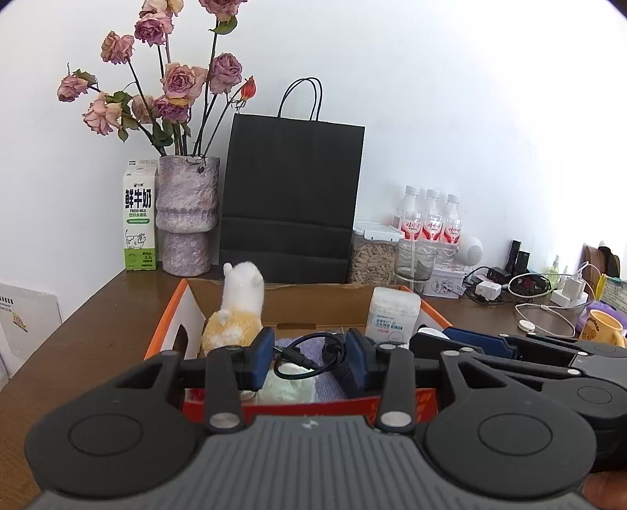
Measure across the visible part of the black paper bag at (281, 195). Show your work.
Physical span ~ 24.7 cm
Opposite edges: (224, 188), (354, 205)
Span in pixels = sqrt((354 - 224)**2 + (205 - 188)**2) = 131 px
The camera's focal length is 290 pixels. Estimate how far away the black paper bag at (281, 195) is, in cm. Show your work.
Distance from the camera = focal length * physical span / span in pixels = 290 * 24.7 / 131 = 54.7 cm
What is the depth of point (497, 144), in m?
0.649
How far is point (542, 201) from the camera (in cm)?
71.9
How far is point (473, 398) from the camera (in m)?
0.061
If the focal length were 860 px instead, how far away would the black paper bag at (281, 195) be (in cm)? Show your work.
Distance from the camera = focal length * physical span / span in pixels = 860 * 24.7 / 131 = 162.2 cm
